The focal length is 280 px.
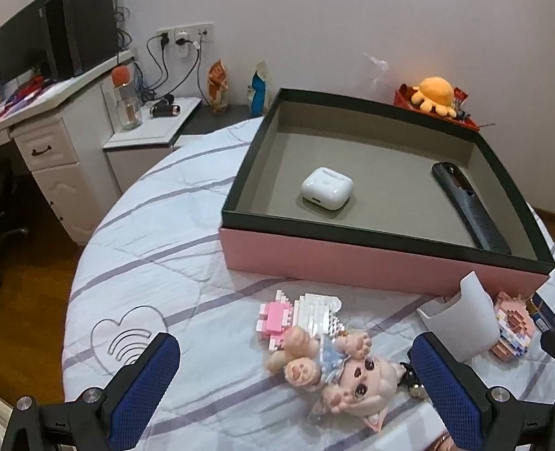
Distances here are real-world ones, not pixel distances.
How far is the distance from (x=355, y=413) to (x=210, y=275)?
141 millimetres

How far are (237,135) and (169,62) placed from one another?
984 mm

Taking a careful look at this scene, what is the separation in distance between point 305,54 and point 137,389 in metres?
1.181

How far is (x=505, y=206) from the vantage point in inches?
9.36

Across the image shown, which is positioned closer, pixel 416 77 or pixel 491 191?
pixel 491 191

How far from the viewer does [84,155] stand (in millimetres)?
799

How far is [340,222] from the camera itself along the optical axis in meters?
0.247

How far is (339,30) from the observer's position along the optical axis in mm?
884

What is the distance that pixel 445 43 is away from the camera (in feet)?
2.702

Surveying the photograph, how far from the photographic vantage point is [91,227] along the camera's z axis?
3.336ft

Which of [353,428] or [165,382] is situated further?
[353,428]

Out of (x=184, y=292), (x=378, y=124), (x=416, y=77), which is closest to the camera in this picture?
(x=184, y=292)

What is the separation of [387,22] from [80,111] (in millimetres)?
1154

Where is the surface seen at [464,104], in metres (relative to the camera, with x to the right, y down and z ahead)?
(0.842, -0.587, 1.001)

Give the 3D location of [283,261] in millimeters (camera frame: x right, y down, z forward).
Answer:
(4, 25, 197)

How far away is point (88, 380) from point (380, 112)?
0.412 metres

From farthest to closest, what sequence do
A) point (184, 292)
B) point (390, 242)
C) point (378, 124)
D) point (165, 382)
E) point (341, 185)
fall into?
point (378, 124), point (341, 185), point (184, 292), point (390, 242), point (165, 382)

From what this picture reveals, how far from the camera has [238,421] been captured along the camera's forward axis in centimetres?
13.7

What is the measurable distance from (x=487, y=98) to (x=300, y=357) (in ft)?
4.693

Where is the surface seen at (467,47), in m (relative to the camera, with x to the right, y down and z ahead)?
(0.774, -0.785, 0.804)

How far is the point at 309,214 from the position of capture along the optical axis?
0.253m

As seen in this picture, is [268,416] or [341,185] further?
[341,185]

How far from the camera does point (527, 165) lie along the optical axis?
114.3 cm
